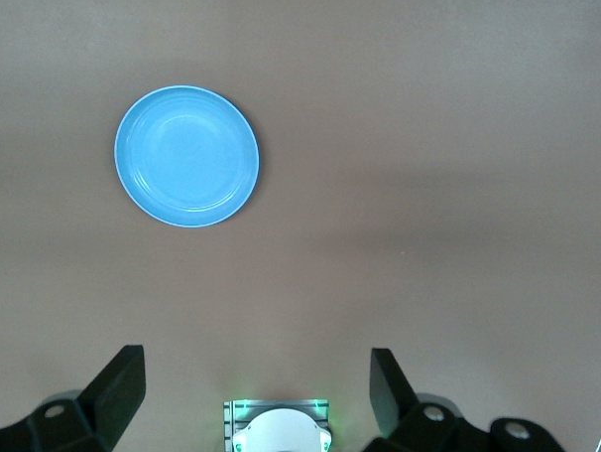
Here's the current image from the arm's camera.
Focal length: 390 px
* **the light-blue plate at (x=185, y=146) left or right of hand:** Left
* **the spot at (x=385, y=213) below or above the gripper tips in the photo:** Above
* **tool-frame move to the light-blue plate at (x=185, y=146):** Left: 5.0 inches / up: 4.4 inches / forward: 15.7 inches
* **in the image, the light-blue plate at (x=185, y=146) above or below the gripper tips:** Above
